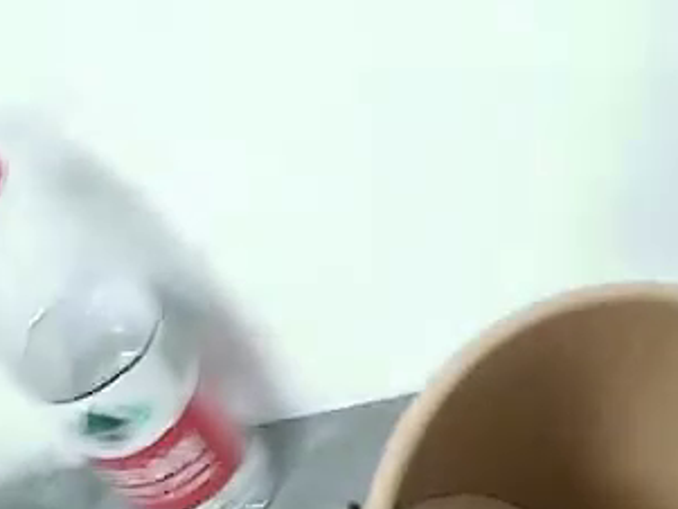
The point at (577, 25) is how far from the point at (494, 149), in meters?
Approx. 0.068 m.

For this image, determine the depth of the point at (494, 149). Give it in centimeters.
Approx. 44.8 cm.

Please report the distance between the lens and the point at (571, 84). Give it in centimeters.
Approx. 41.9 cm.

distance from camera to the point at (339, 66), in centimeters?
Approx. 43.5 cm.

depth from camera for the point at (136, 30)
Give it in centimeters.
Approx. 44.1 cm.

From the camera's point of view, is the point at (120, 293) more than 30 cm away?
Yes.

